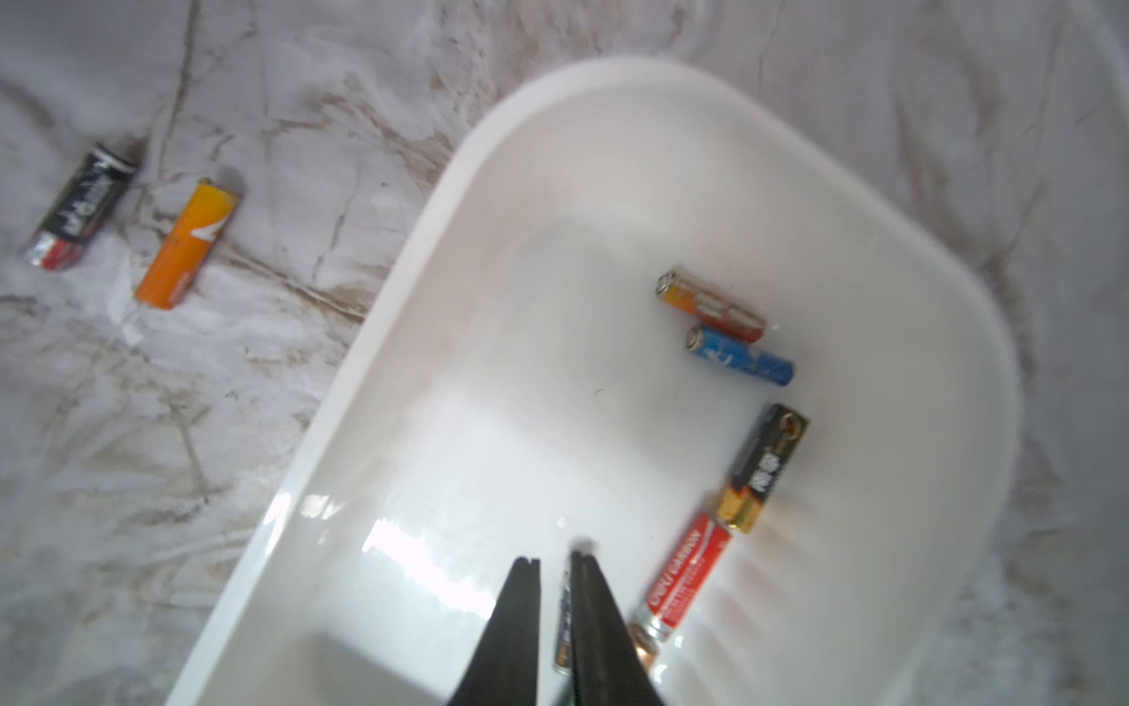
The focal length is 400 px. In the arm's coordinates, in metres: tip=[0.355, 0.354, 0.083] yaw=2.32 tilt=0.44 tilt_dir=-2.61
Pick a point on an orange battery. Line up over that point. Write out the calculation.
Orange battery: pixel (206, 214)
Where the gripper would land: (543, 484)
Offset right in the picture ≈ -0.111 m
Offset up in the picture ≈ 0.089 m
Picture right, in the arm's axes = (cos(yaw), sin(yaw)) = (cos(2.32), sin(2.32)) = (-0.681, 0.732)
Picture up, in the arm's axes = (-sin(yaw), cos(yaw)) = (-0.732, -0.681)
Move = offset right * picture right + offset up * picture up = -0.111 * (-0.681, 0.732) + 0.089 * (-0.732, -0.681) = (0.010, -0.142) m
Target = tip + move = (0.355, 0.354) + (0.010, -0.142) = (0.365, 0.212) m
Distance to move = sqrt(0.010^2 + (-0.142)^2) = 0.142 m
Already lined up (within 0.02 m)? 0.142 >= 0.02, so no
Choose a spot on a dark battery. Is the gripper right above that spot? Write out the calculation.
Dark battery: pixel (782, 428)
Where the gripper would land: (543, 484)
Offset right in the picture ≈ 0.094 m
Offset up in the picture ≈ 0.020 m
Picture right, in the arm's axes = (cos(yaw), sin(yaw)) = (cos(2.32), sin(2.32)) = (-0.681, 0.732)
Picture up, in the arm's axes = (-sin(yaw), cos(yaw)) = (-0.732, -0.681)
Move = offset right * picture right + offset up * picture up = 0.094 * (-0.681, 0.732) + 0.020 * (-0.732, -0.681) = (-0.079, 0.055) m
Target = tip + move = (0.355, 0.354) + (-0.079, 0.055) = (0.276, 0.409) m
Distance to move = sqrt((-0.079)^2 + 0.055^2) = 0.096 m
Lined up (within 0.02 m)? 0.096 >= 0.02, so no
